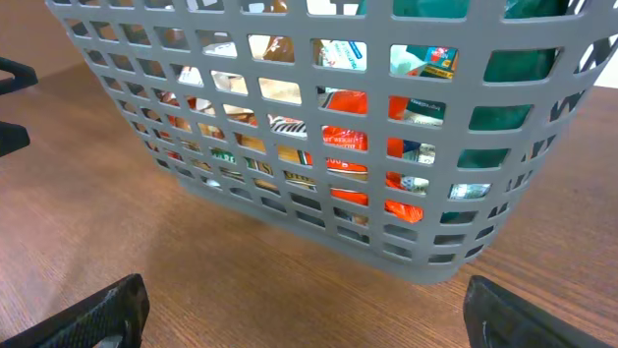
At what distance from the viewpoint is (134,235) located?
32.9 centimetres

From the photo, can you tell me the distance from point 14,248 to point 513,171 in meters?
0.454

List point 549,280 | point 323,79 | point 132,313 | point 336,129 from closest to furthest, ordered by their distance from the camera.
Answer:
point 132,313 < point 323,79 < point 336,129 < point 549,280

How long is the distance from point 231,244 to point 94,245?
146 mm

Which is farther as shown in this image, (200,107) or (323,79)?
(200,107)

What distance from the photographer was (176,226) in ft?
1.092

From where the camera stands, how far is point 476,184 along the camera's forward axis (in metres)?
0.164

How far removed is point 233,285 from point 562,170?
14.05 inches

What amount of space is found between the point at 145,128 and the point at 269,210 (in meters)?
0.134

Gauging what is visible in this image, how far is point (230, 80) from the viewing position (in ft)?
0.645

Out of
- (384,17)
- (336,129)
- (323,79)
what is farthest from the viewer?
(336,129)

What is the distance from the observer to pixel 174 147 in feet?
0.935

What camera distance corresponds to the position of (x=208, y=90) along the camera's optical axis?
0.665ft

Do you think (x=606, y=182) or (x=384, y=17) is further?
(x=606, y=182)

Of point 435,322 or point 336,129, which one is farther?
point 435,322

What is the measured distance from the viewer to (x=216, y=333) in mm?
241

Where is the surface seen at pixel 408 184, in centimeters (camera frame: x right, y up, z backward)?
(5.5, -0.6, -17.7)

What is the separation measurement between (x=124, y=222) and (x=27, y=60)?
0.672 m

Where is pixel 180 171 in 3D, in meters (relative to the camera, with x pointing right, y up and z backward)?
(-0.132, 0.003, -0.326)

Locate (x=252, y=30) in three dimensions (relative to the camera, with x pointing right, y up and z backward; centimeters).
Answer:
(-2.8, 7.0, -15.5)

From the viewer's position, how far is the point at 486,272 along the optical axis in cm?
25.9

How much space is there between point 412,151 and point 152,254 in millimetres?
266

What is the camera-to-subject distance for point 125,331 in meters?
0.083
